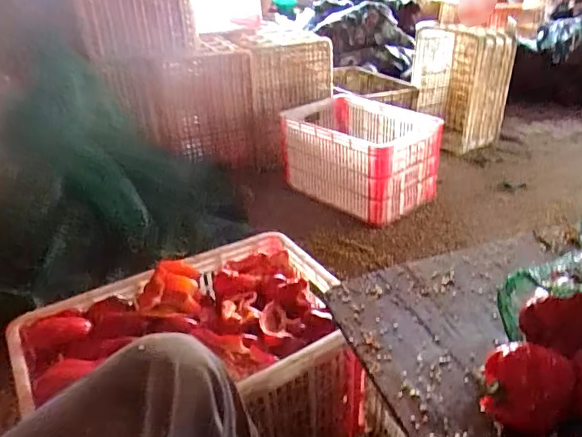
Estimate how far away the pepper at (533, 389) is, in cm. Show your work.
Endpoints: (483, 381), (575, 381)
Real size ≈ 10.9 cm
Size in pixels = 575 − 483 = 92 px
Focal length ≈ 500 px
Depth = focal length × real size ÷ size in pixels = 500 × 10.9 ÷ 92 = 59.2 cm
